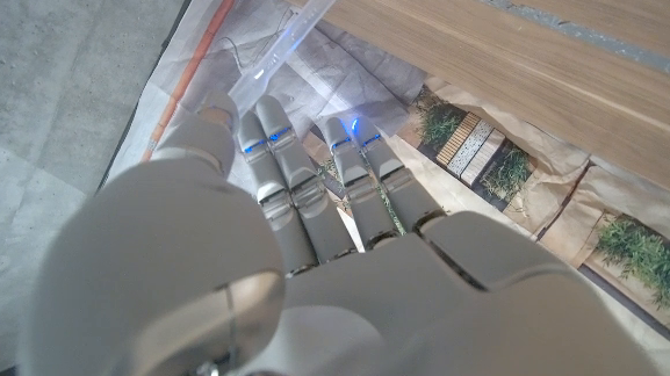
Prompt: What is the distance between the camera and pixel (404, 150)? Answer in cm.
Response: 57.0 cm

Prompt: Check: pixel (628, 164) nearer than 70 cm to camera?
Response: Yep

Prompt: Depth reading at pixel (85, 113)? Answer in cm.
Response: 77.6 cm

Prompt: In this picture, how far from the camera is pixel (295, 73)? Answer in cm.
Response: 68.0 cm

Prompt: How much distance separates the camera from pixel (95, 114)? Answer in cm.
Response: 79.8 cm

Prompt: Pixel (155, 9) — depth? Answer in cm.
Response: 78.5 cm

